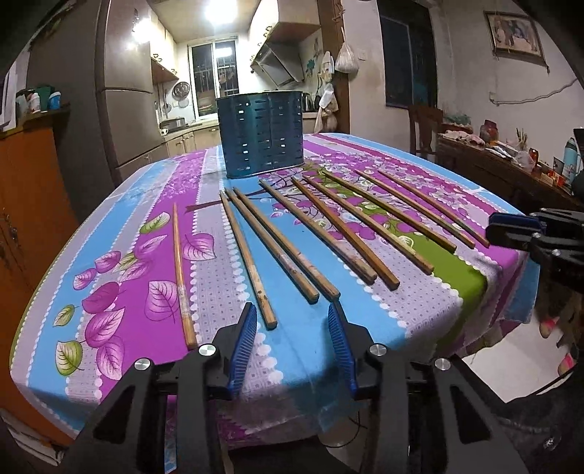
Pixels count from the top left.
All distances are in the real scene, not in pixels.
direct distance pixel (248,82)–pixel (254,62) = 496 mm.
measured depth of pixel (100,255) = 202 mm.
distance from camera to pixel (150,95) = 877 mm.
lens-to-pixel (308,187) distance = 304 mm.
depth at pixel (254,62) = 2347 mm.
